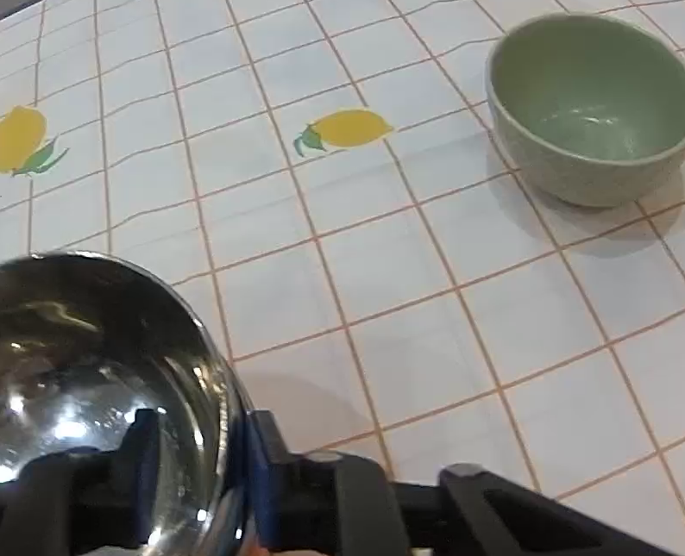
Input: At what distance from the camera does the steel bowl at (40, 365) appear? (in mm) Use a full sentence.
Output: The steel bowl at (40, 365) is at a depth of 169 millimeters.
Input: Give a pixel on the small green bowl, and its distance along the optical axis in mm.
Output: (593, 115), 284 millimeters
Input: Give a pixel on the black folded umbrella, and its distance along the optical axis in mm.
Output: This image doesn't seem to have a black folded umbrella in it.
